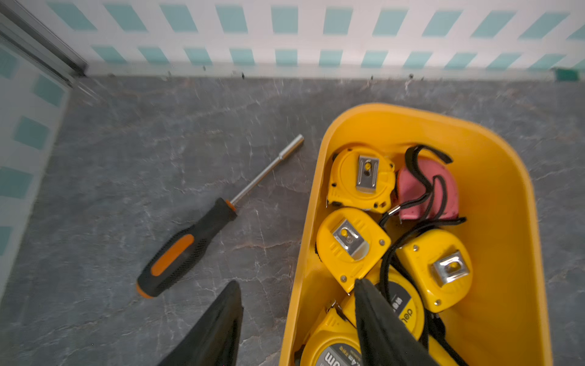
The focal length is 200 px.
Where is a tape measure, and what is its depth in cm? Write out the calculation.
Position in the image: (362, 178)
Edge pixels: (331, 171), (395, 184)
Span in the image = √((395 − 331)² + (184 − 171)²) = 65 px
Real span ≈ 6.1 cm
Distance from the camera = focal length × real span / span in the image = 200 × 6.1 / 65 = 18.8 cm
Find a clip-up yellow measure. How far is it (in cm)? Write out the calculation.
Position in the image: (352, 239)
Edge pixels: (326, 267), (372, 218)
Span in the image = √((372 − 326)² + (267 − 218)²) = 67 px
Real span ≈ 5.7 cm
Distance from the camera = focal length × real span / span in the image = 200 × 5.7 / 67 = 17.0 cm
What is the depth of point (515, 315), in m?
0.149
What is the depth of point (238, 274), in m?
0.197
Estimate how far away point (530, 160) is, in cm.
23.5
